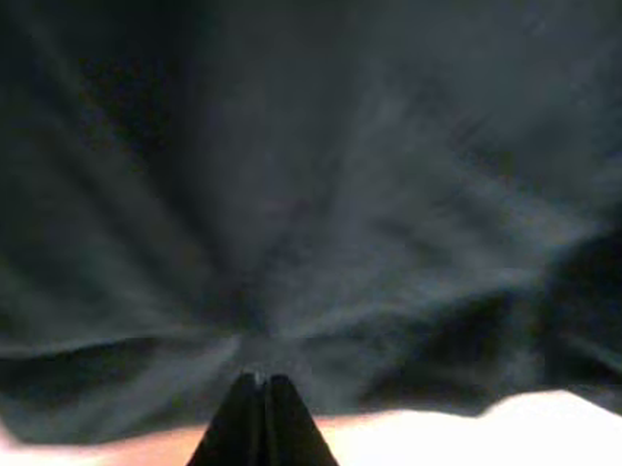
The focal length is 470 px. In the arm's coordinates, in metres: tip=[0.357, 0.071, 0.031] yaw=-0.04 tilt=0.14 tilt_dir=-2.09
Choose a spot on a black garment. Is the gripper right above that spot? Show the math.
Black garment: pixel (350, 176)
Going straight down, the gripper lands at: (270, 273)
Error right in the picture ~ 0.020 m
Error up in the picture ~ 0.028 m
Picture right, in the arm's axes = (cos(yaw), sin(yaw)) = (cos(-0.04), sin(-0.04)) = (0.999, -0.040)
Picture up, in the arm's axes = (-sin(yaw), cos(yaw)) = (0.040, 0.999)
Move = error right * picture right + error up * picture up = 0.020 * (0.999, -0.040) + 0.028 * (0.040, 0.999) = (0.021, 0.027) m
Goal = tip + move = (0.357, 0.071) + (0.021, 0.027) = (0.378, 0.098) m
Distance to move = sqrt(0.021**2 + 0.027**2) = 0.034 m
Lined up (within 0.02 m)? 0.034 >= 0.02, so no
